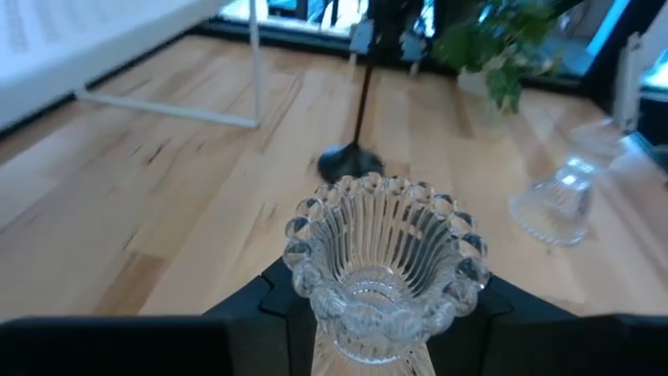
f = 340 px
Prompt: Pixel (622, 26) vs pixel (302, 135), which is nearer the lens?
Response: pixel (302, 135)

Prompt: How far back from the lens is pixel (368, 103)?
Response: approx. 49.0 cm

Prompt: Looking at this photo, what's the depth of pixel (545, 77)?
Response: approx. 61.3 cm

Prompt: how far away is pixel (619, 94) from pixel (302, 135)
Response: approx. 52.5 cm

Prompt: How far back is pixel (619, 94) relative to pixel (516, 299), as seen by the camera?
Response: approx. 47.7 cm

